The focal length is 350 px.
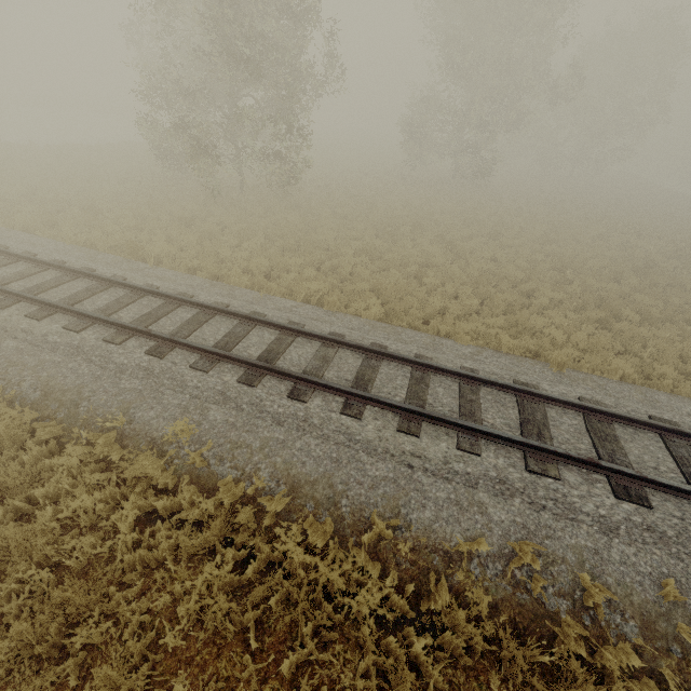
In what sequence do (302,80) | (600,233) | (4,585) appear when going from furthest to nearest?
1. (600,233)
2. (302,80)
3. (4,585)

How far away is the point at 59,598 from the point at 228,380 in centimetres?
378

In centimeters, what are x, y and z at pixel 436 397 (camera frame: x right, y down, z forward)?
(188, 108, 711)

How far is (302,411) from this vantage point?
643 cm

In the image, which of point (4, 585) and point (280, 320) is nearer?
point (4, 585)

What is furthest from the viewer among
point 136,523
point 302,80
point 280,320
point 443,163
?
point 443,163

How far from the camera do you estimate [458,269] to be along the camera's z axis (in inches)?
533

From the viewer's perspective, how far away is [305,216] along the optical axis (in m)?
18.0

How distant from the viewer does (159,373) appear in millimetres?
6906

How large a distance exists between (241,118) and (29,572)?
16797 millimetres

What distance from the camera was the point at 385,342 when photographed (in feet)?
28.1

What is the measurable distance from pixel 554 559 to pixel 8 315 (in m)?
11.6

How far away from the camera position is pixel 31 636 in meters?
3.81

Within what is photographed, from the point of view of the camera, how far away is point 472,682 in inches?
163

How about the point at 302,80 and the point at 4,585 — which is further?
the point at 302,80

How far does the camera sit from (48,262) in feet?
31.5

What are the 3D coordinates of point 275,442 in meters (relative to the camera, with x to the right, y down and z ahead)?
(-1.21, 1.67, 5.98)

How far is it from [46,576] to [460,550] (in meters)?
5.26

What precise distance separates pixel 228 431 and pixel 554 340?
30.0 ft

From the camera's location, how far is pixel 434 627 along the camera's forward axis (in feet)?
14.9

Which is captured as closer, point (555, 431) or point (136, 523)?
point (136, 523)

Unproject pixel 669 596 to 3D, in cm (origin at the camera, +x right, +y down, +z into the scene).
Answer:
(426, 329, 453)
